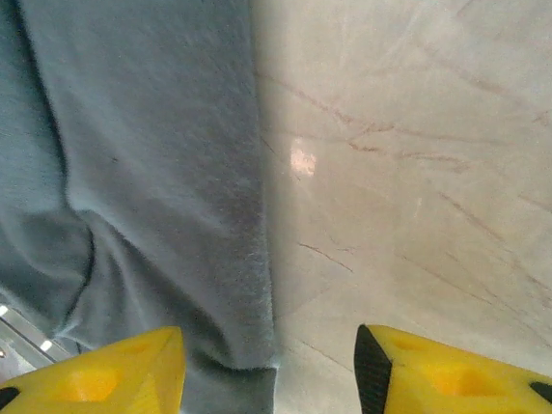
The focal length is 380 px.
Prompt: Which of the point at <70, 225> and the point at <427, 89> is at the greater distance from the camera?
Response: point at <70, 225>

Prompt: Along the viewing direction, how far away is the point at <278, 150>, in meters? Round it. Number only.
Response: 0.10

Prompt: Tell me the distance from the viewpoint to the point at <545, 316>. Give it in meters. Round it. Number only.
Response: 0.09

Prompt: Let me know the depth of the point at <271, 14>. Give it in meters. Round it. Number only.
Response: 0.09

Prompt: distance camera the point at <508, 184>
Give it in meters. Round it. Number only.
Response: 0.08

